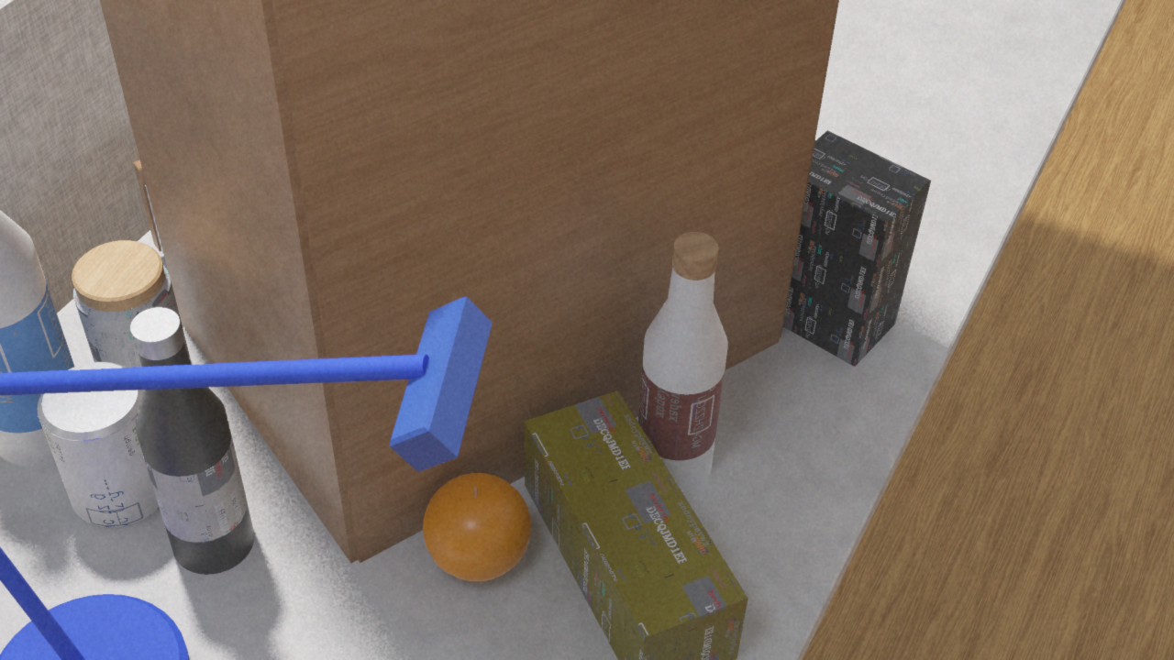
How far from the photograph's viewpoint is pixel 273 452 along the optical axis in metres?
1.145

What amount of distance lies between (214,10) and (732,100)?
1.188 feet

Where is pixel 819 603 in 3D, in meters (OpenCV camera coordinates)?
(0.169, 0.199, 1.063)

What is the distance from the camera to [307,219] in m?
0.835

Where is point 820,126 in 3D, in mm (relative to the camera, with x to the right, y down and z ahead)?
(231, -202, 1451)

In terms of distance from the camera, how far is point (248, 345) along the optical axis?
3.501 feet

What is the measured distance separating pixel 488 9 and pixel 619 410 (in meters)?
0.367

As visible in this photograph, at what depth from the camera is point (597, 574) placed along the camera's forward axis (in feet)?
3.315

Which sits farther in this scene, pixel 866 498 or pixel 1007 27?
pixel 1007 27

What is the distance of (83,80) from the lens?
1319mm

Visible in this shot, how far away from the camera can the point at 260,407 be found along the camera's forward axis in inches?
44.09

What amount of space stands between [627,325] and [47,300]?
42.2 cm

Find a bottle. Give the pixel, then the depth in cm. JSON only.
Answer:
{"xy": [190, 457], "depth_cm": 97.4}

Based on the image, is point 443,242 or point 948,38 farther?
point 948,38

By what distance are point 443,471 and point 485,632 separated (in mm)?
119

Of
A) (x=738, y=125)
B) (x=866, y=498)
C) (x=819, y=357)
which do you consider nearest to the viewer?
(x=738, y=125)

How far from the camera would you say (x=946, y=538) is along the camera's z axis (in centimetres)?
187.1

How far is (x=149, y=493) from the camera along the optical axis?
3.558 feet
